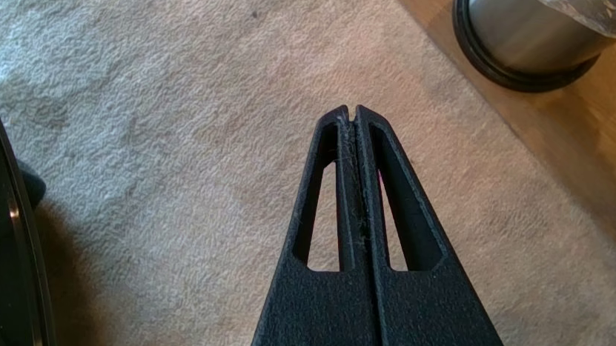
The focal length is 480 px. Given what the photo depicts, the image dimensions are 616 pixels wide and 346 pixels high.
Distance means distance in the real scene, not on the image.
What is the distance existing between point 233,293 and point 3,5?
21.81 inches

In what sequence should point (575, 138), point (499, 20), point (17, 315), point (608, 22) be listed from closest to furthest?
point (17, 315)
point (608, 22)
point (499, 20)
point (575, 138)

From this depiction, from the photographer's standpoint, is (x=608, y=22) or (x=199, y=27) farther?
(x=199, y=27)

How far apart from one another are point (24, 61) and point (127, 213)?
0.28 meters

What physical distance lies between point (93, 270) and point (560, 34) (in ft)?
2.22

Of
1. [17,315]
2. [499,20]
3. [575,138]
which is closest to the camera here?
[17,315]

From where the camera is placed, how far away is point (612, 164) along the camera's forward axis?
0.70m

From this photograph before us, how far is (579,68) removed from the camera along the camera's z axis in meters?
0.69

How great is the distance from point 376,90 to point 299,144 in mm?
140

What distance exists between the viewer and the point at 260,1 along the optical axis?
72.5cm

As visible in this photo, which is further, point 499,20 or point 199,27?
point 199,27

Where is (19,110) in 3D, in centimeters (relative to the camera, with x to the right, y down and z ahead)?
(-42.0, -9.2, 69.8)

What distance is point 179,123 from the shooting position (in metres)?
0.70

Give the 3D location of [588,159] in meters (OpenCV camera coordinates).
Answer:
(0.409, -0.019, 0.704)

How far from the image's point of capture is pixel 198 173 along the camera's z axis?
690 mm

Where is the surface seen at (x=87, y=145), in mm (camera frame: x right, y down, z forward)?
(-318, -39, 692)

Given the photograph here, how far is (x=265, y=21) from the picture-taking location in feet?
2.36

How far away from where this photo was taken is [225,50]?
0.71 m

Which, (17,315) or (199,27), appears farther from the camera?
(199,27)

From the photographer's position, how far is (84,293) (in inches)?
26.26

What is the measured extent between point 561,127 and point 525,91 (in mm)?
75

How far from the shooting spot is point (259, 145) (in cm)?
69.6

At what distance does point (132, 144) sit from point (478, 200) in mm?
502
